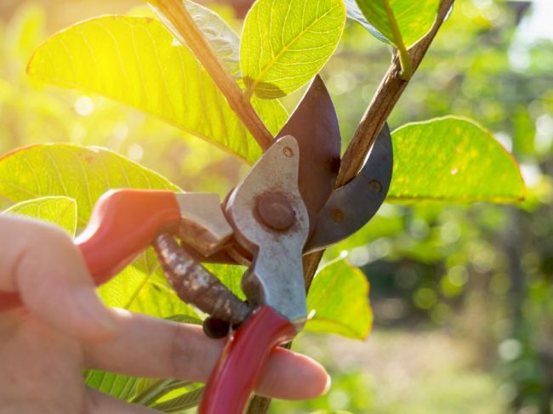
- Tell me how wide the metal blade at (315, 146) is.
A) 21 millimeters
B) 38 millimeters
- A
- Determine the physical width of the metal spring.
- 11 millimeters
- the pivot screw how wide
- 13 millimeters
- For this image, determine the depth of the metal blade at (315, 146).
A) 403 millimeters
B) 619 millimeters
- A
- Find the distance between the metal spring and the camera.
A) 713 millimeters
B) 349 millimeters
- B
